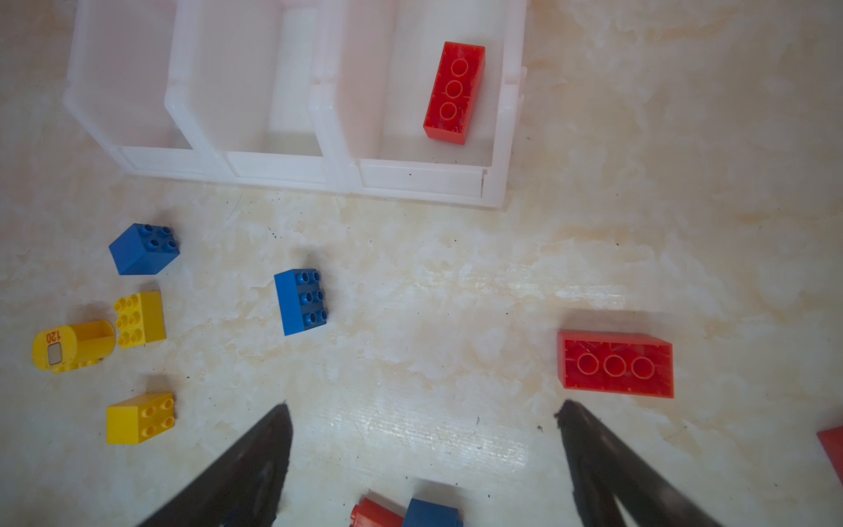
To bring the tool in line with the red lego @ [461, 63], nudge it right.
Measured at the fingertips, my distance to the blue lego @ [145, 247] is 32.6 cm.
The yellow lego @ [138, 418] is positioned to the gripper's left.
Counting only the direction the gripper points, the red lego @ [461, 63] is ahead of the jaw tips by 19.8 cm.
Aligning the fingers with the red lego @ [461, 63], as seen in the wrist camera, takes a vertical move of 10.7 cm up.
Depth-wise, along the approach, the yellow lego @ [138, 418] lies in front of the fingers by 11.8 cm.
